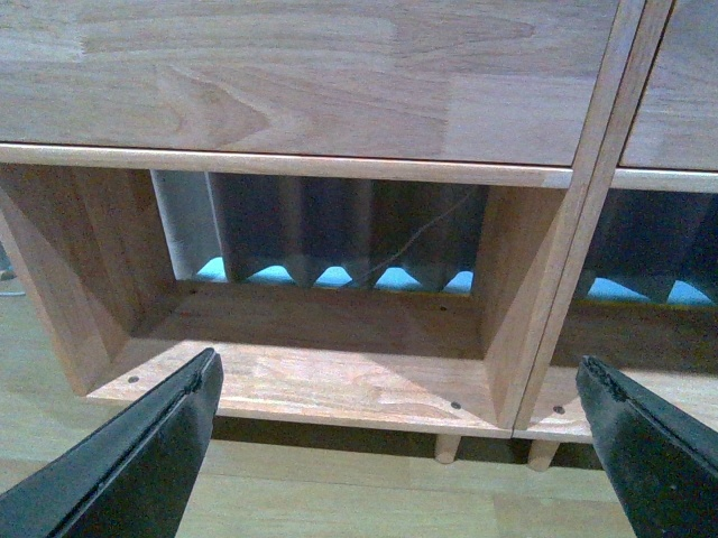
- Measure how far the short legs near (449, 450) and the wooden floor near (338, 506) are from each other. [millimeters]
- Straight line: 179 mm.
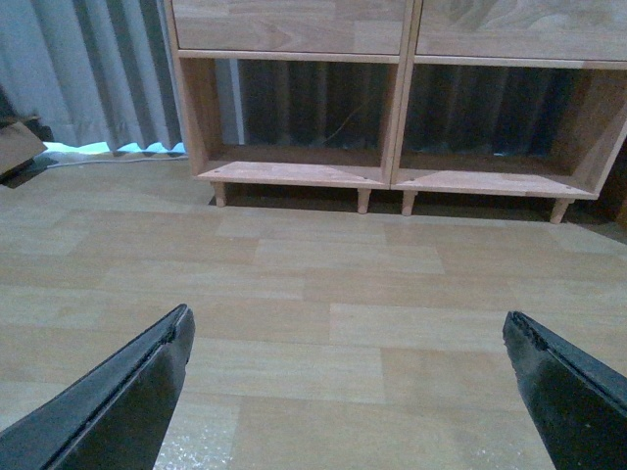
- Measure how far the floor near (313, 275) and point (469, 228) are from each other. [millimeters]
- Straight line: 525 mm.
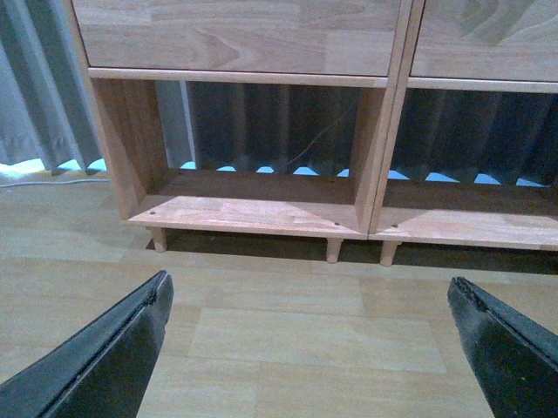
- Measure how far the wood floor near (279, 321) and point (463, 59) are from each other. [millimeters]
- Straight line: 602 mm.
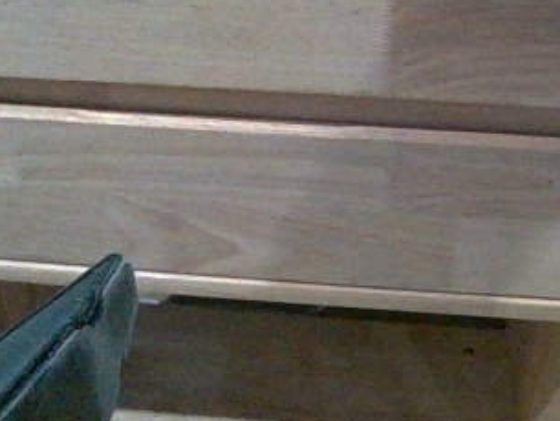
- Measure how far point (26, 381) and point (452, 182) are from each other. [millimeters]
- Straight line: 404 mm.
